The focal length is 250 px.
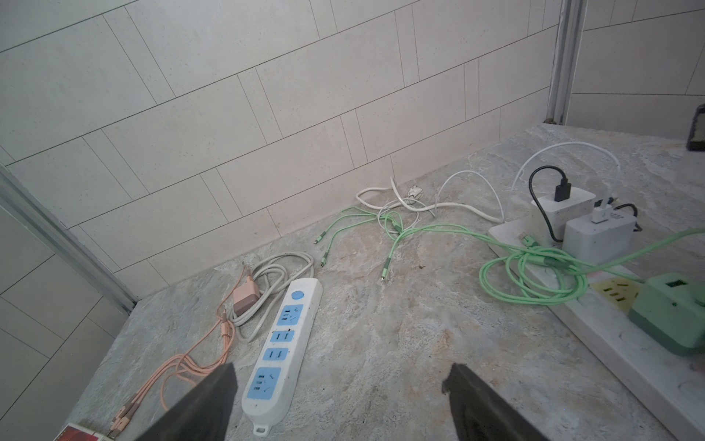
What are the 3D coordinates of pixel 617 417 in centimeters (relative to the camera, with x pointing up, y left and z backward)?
(-13.8, -21.9, -19.5)

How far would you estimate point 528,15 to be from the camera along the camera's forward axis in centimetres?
54.6

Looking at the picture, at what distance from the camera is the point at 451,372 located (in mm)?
92

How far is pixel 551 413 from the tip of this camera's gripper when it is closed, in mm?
231

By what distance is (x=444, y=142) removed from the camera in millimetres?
624

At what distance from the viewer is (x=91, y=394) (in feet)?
1.30

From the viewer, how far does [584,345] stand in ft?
0.79

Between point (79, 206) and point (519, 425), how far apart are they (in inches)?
29.02

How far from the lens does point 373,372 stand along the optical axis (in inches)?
11.09

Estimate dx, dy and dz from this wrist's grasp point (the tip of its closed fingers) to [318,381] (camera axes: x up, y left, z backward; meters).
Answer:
(-0.117, 0.028, -0.198)

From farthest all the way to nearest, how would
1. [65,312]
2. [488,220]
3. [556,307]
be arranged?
[65,312] → [488,220] → [556,307]

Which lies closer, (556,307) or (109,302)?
(556,307)

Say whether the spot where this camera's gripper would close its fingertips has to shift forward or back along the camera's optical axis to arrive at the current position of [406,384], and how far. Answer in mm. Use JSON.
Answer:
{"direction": "forward", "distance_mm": 166}

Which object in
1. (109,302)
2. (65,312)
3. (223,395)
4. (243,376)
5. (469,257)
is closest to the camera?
(223,395)

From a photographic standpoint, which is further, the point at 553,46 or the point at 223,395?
the point at 553,46

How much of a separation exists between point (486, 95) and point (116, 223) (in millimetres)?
890

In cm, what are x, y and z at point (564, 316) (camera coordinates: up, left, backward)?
(-8.3, -23.1, -25.6)

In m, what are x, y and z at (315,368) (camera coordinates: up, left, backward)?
(-0.160, 0.033, -0.307)

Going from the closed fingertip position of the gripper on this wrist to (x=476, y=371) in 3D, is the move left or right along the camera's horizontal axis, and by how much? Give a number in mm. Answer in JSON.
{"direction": "right", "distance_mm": 136}

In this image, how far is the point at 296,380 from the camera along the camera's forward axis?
0.30 metres

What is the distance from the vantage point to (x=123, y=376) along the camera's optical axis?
0.41m

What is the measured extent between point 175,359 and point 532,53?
37.11 inches

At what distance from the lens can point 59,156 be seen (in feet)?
1.52

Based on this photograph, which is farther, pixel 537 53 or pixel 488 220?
pixel 537 53

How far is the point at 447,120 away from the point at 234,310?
607mm

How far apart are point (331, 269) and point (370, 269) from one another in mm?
76

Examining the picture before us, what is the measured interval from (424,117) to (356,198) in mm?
242
